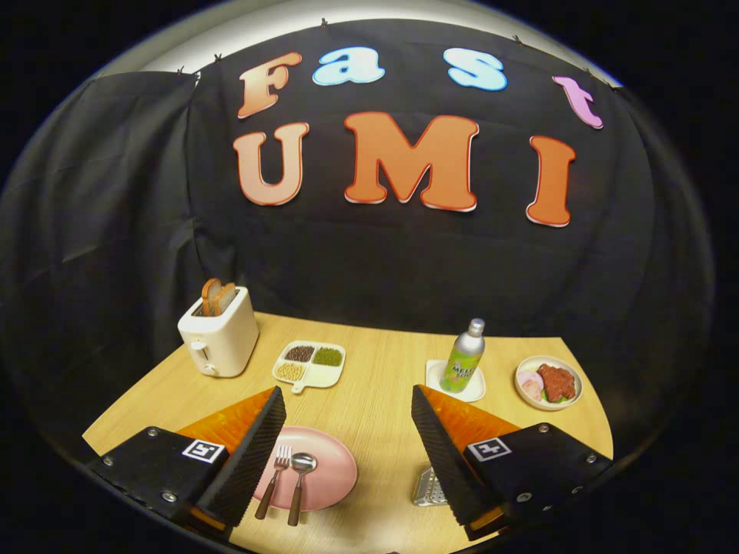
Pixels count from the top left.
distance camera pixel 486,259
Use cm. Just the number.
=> 66.2
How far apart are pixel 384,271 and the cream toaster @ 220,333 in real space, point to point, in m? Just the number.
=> 0.494
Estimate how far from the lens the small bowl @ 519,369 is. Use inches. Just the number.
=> 18.8
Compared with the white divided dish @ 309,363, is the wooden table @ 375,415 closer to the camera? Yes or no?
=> Yes
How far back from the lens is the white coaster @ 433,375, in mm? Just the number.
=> 509
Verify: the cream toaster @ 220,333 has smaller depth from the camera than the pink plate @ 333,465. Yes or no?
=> No
